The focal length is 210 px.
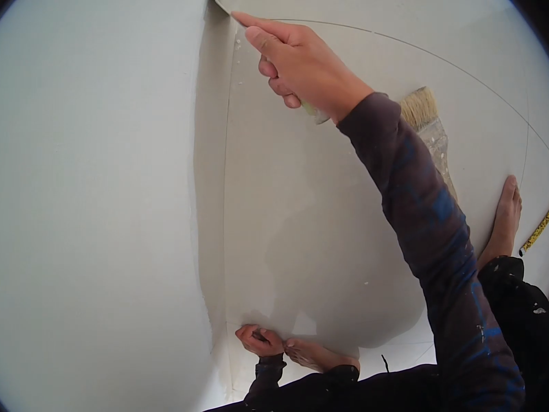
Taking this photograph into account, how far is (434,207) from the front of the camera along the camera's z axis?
158 millimetres

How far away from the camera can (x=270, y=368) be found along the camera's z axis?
384 mm

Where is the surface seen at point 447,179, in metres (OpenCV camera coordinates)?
(0.258, -0.040, 0.233)

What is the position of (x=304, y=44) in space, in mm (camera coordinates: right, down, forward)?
(27, -132, 134)

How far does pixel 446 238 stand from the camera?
15.8cm

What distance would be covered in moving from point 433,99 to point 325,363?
56.0cm

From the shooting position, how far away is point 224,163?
303 mm

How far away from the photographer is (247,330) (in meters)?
0.407

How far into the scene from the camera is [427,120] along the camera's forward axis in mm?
207

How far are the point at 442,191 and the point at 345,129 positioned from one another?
0.113 m

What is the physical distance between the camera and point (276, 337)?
0.416 meters

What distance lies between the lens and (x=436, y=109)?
0.200 meters

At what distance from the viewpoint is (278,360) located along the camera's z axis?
0.413m

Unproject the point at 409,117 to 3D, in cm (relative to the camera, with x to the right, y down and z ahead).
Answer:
(17.3, -11.2, 21.0)
